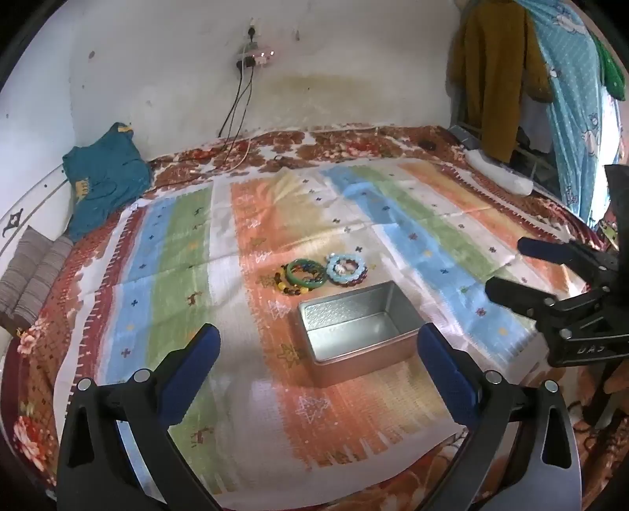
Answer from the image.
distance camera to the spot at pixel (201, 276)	16 inches.
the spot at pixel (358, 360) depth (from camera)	10 inches.
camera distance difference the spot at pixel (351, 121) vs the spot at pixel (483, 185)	11 inches.
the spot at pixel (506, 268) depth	17 inches.
